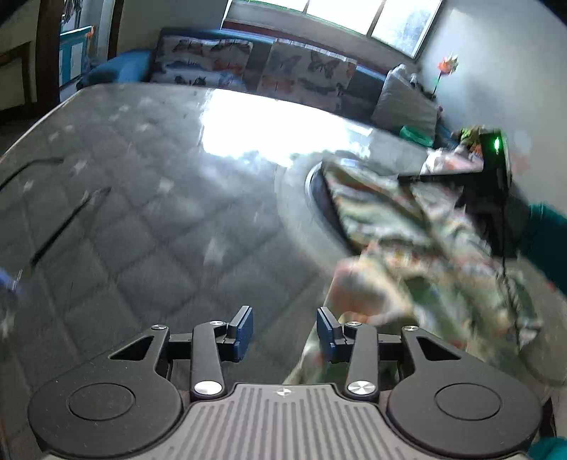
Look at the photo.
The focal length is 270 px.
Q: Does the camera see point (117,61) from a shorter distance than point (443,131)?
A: Yes.
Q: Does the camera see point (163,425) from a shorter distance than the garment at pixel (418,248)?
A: Yes.
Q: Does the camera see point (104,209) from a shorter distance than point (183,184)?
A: Yes.
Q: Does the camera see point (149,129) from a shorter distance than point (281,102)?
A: Yes.
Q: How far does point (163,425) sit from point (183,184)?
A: About 0.254 metres.
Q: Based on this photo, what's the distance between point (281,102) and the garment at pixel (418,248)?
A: About 0.423 metres.
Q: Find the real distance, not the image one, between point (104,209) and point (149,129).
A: About 0.170 metres.
